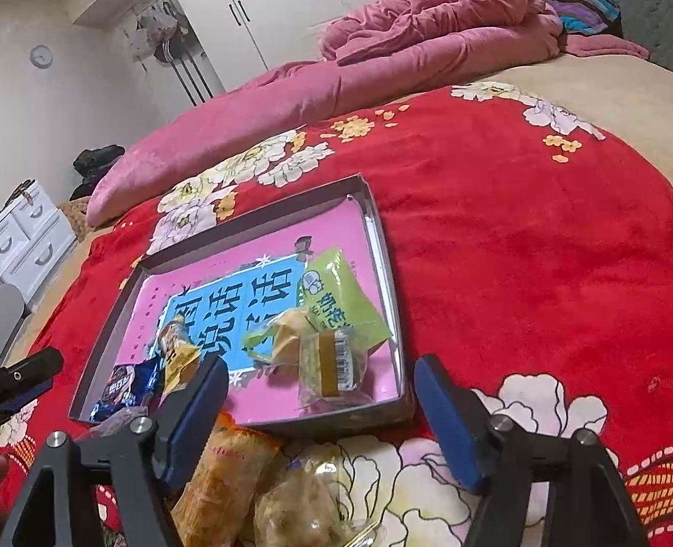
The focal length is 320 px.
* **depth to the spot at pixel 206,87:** 269.0 centimeters
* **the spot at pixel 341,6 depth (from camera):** 181.4 centimeters
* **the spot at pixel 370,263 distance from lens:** 24.7 centimeters
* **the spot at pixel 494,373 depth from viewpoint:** 14.7 centimeters
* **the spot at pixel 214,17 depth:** 177.2 centimeters
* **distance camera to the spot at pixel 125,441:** 6.2 centimeters
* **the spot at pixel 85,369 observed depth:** 23.9 centimeters
